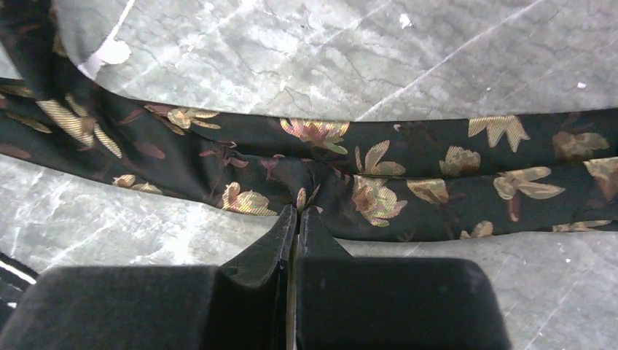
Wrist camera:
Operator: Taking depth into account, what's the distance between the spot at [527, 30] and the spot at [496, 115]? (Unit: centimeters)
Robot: ~4.4 centimeters
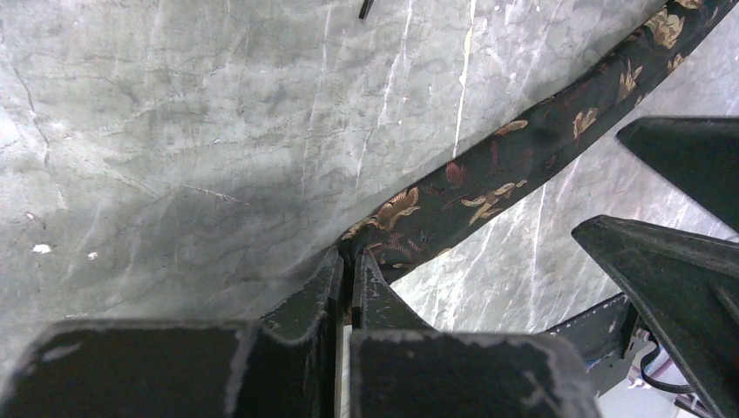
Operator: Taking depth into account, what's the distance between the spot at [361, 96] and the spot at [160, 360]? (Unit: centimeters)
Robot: ~12.0 centimeters
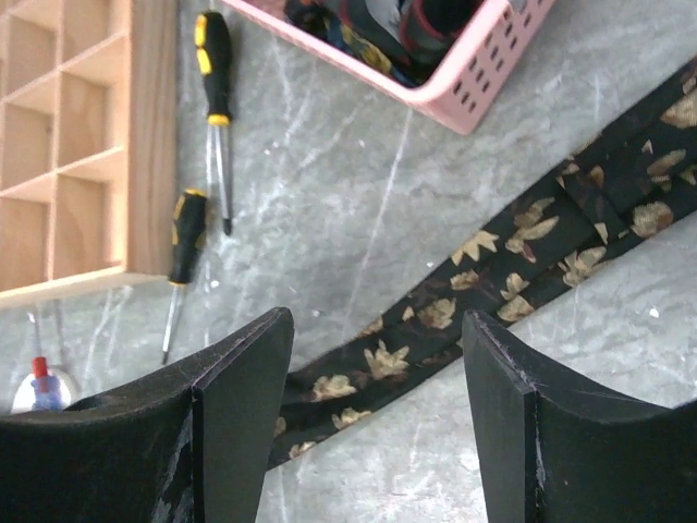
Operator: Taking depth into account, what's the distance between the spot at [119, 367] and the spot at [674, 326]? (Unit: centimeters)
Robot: ~47.0 centimeters
